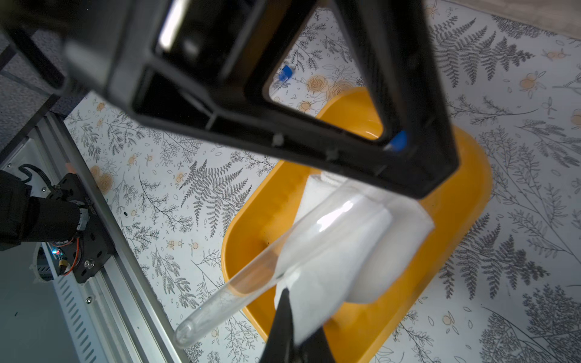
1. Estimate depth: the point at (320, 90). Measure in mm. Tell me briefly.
The point at (320, 90) lies at roughly 302 mm from the camera.
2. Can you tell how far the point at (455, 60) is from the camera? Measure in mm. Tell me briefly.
Looking through the camera, the point at (455, 60) is about 263 mm away.
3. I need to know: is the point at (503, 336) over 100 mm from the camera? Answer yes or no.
Yes
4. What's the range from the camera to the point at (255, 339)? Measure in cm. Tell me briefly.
The point at (255, 339) is at a depth of 24.1 cm.
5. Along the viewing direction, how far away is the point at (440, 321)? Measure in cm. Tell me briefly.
Measured from the camera, the point at (440, 321) is 20.3 cm away.
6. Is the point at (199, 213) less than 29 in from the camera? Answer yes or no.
Yes
